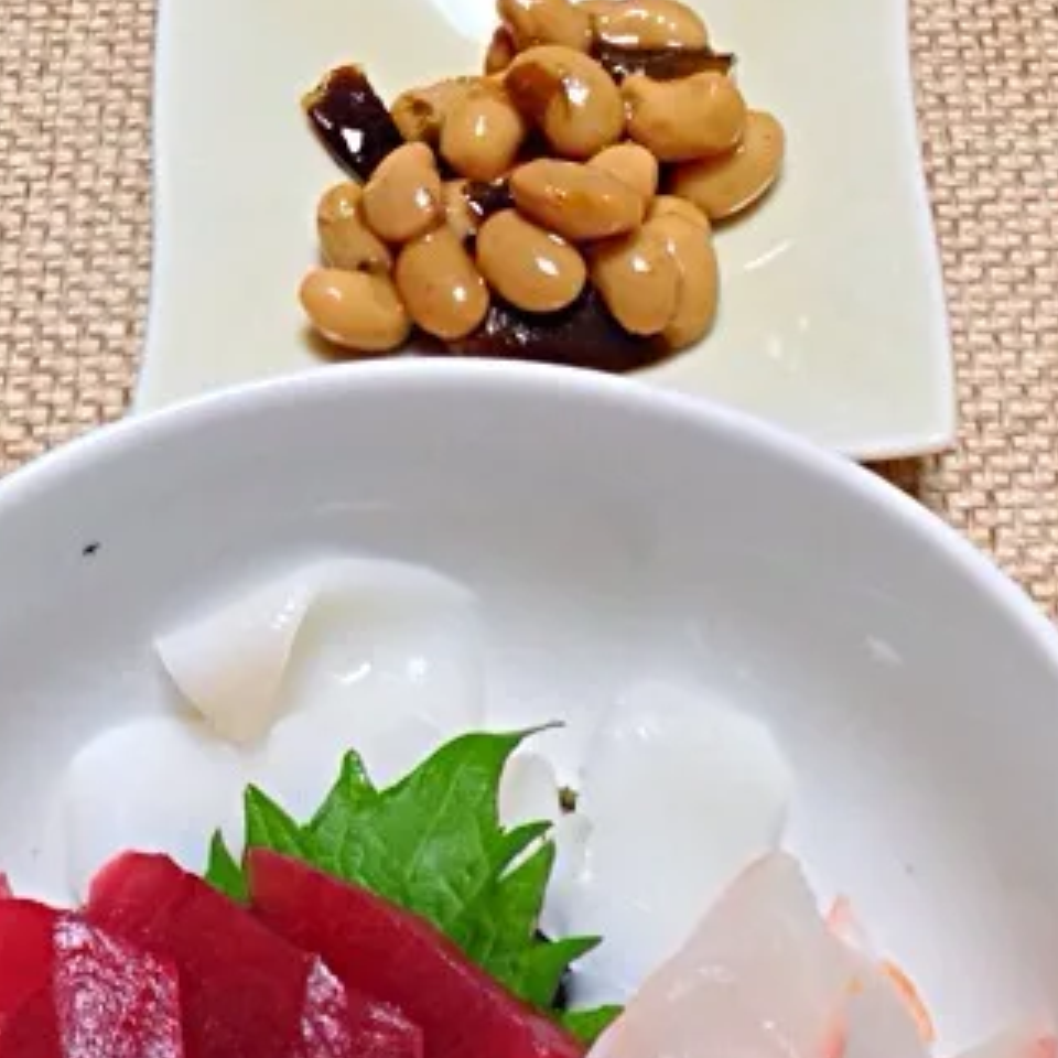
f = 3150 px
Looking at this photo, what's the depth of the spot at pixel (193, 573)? 34.5 cm
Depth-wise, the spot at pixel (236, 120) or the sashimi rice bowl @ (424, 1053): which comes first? the sashimi rice bowl @ (424, 1053)
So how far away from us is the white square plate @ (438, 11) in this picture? 43.8 cm
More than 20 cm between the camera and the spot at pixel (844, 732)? yes
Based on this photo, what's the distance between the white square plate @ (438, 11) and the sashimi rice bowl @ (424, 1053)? 19.8 cm
